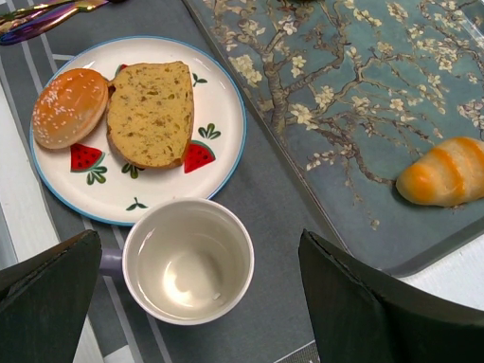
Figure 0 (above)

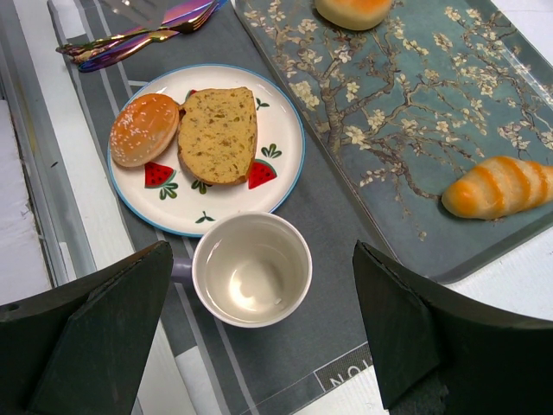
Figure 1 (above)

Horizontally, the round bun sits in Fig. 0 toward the left.
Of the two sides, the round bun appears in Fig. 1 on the left.
